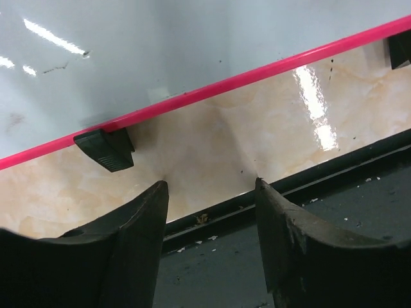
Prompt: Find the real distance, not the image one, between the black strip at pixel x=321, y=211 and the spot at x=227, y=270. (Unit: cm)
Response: 7.3 cm

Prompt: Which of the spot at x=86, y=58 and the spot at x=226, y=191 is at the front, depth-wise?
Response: the spot at x=86, y=58

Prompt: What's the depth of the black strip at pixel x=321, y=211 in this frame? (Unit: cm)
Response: 15.3 cm

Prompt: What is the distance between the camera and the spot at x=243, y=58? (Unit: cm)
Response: 9.8 cm

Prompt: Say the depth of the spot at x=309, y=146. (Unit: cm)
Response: 14.3 cm

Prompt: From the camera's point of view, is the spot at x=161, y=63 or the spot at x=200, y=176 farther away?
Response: the spot at x=200, y=176

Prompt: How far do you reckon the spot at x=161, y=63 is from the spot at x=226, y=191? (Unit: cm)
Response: 8.7 cm

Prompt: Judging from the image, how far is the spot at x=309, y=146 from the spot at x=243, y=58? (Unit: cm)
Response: 7.1 cm

